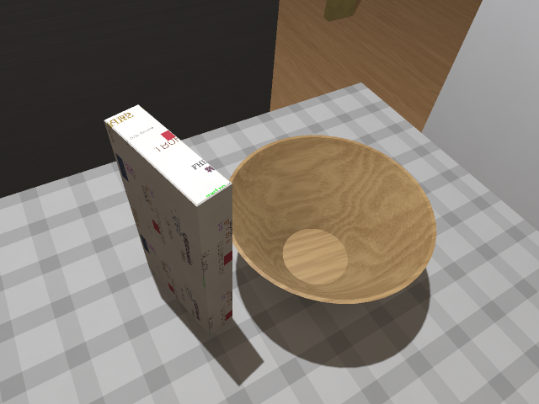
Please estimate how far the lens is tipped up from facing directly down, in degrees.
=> Approximately 40 degrees.
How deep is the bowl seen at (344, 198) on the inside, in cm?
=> Approximately 8.4cm.
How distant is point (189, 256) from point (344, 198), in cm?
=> Approximately 21.1cm.
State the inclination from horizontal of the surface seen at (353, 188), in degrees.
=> Approximately 55 degrees.
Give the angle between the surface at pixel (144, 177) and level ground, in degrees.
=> Approximately 90 degrees.
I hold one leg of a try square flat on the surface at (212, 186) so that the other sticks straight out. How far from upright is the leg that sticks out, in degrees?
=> Approximately 0 degrees.
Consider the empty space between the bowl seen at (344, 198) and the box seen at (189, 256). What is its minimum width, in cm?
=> Approximately 1.4cm.
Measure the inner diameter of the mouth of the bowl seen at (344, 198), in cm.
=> Approximately 18.6cm.
